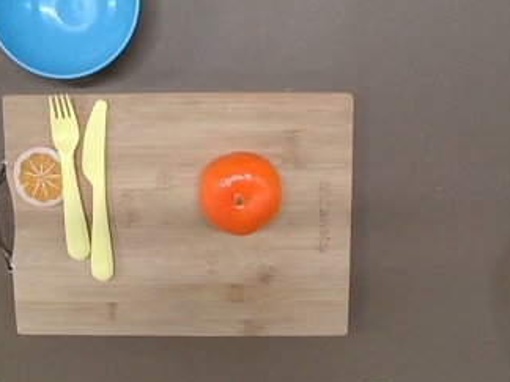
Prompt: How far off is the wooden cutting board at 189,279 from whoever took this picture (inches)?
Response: About 23.4 in.

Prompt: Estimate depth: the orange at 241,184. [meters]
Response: About 0.521 m.

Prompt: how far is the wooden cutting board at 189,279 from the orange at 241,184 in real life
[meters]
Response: About 0.129 m.

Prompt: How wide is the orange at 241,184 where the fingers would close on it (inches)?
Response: About 2.7 in.

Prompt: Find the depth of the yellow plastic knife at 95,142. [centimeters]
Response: About 57.4 cm.

